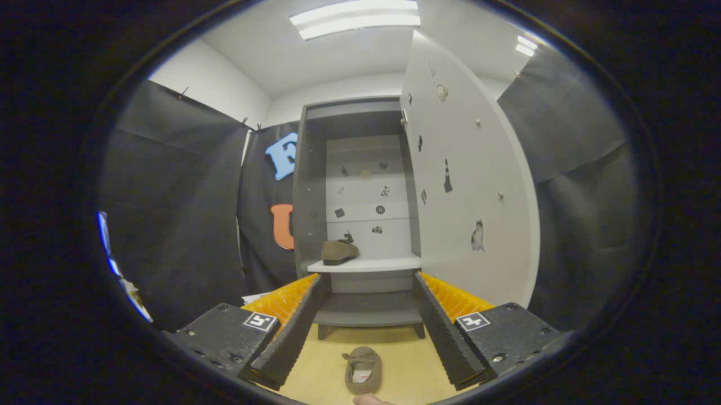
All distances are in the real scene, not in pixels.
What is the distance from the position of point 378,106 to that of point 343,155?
0.318m

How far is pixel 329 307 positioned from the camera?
548mm

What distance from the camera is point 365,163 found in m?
0.802

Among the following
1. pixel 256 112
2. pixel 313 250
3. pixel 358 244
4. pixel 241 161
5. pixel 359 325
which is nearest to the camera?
pixel 359 325

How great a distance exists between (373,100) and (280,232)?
85.9cm

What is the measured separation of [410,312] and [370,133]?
2.700ft

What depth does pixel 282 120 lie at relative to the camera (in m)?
1.456

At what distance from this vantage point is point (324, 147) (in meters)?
0.786

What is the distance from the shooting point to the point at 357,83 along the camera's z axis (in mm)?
1471

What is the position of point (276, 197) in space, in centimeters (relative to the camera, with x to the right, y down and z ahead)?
(-53.3, -8.6, 100.7)

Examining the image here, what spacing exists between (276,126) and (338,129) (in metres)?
0.780

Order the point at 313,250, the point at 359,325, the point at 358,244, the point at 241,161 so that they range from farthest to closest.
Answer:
1. the point at 241,161
2. the point at 358,244
3. the point at 313,250
4. the point at 359,325

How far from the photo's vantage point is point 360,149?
81.5 centimetres

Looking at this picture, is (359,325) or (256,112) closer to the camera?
(359,325)

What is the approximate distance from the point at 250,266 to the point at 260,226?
29.2 cm

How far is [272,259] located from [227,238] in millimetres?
331

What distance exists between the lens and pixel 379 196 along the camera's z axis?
771 mm

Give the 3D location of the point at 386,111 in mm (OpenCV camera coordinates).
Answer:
(75, -407, 573)

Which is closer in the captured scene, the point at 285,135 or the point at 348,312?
the point at 348,312

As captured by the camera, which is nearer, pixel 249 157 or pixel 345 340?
pixel 345 340

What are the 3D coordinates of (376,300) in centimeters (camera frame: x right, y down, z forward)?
(3.9, 37.9, 59.5)

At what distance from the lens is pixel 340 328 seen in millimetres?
530

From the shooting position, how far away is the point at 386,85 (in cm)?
142.9
